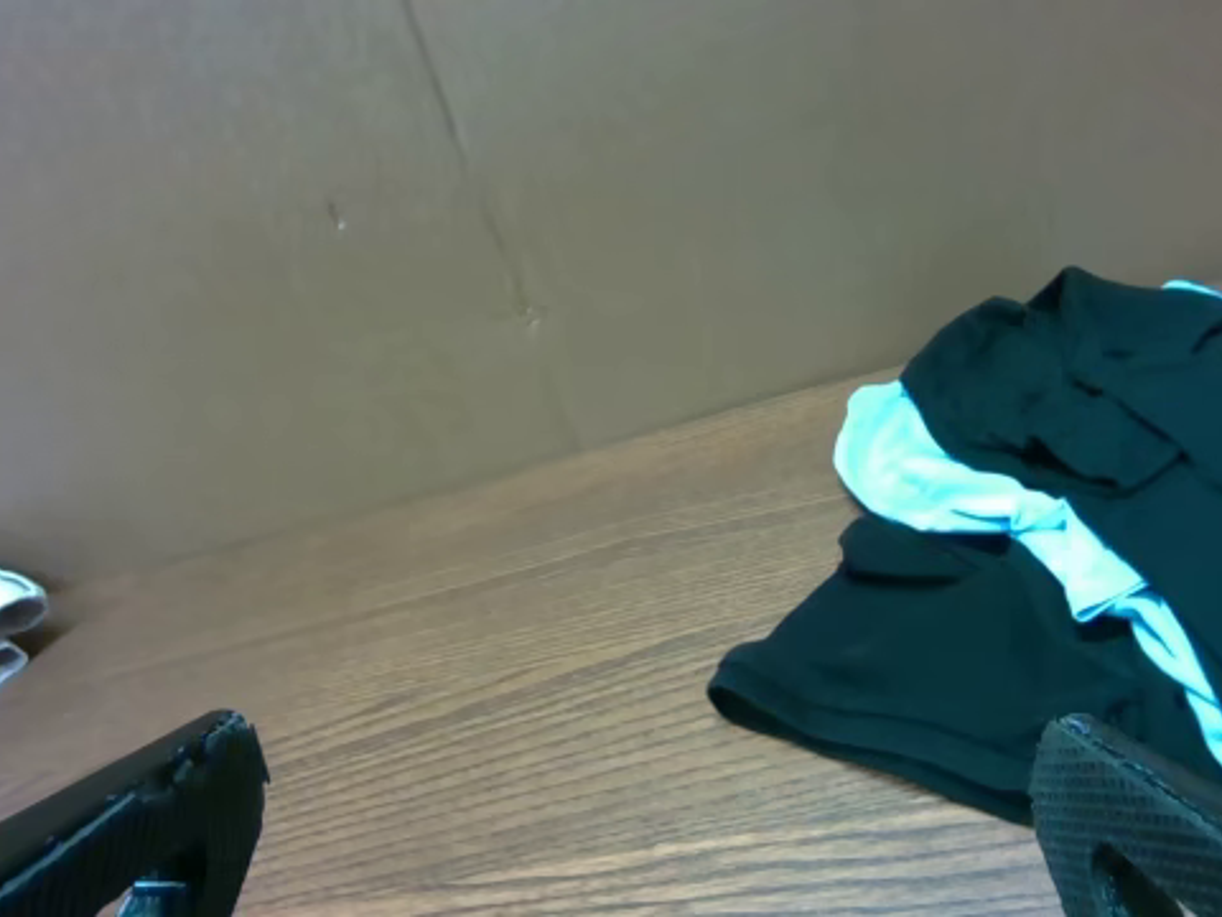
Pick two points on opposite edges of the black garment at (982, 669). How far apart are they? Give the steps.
True size ≈ 16.9 cm
Edges: (801, 605), (1204, 748)
Apparent size = √((1204 − 801)² + (748 − 605)²) = 428 px
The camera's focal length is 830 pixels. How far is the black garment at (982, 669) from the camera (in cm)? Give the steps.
Distance = focal length × true size ÷ apparent size = 830 × 16.9 ÷ 428 = 32.8 cm
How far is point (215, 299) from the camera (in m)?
0.593
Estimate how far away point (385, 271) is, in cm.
58.1
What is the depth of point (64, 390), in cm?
63.2
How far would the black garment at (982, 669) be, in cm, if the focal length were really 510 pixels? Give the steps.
Distance = focal length × true size ÷ apparent size = 510 × 16.9 ÷ 428 = 20.1 cm
